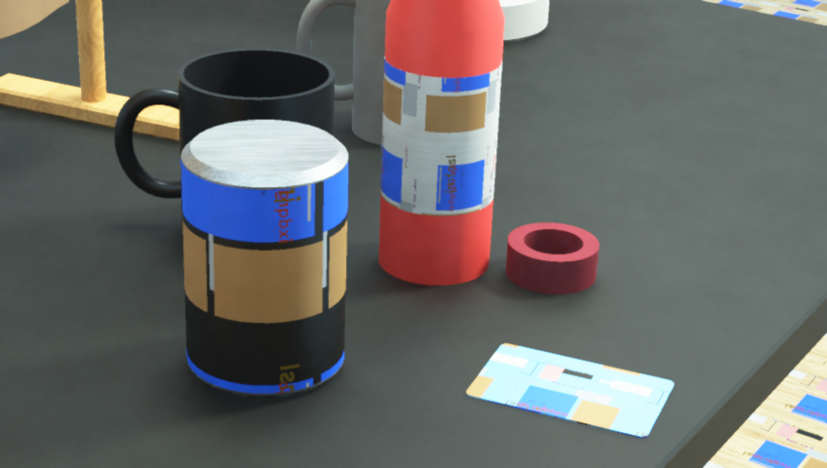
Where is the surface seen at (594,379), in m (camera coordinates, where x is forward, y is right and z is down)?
(0.723, 0.085, 0.069)

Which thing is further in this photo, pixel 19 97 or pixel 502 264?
pixel 19 97

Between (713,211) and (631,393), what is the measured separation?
0.229 meters

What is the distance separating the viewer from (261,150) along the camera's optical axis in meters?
0.677

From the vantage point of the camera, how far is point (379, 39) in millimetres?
958

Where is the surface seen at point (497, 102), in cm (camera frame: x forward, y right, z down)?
(78.7, 4.3, -6.7)

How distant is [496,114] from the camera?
790 millimetres

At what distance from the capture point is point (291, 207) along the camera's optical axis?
65.6 cm

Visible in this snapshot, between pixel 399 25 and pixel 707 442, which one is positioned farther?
pixel 399 25

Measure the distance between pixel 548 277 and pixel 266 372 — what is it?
0.181 metres

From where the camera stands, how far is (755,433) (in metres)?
2.151

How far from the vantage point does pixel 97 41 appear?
0.987 m

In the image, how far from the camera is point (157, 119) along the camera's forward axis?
980 millimetres

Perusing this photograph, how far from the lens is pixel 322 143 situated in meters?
0.687

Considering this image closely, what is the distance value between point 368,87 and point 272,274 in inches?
12.97

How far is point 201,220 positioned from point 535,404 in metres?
0.173

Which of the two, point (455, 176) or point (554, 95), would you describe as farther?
point (554, 95)

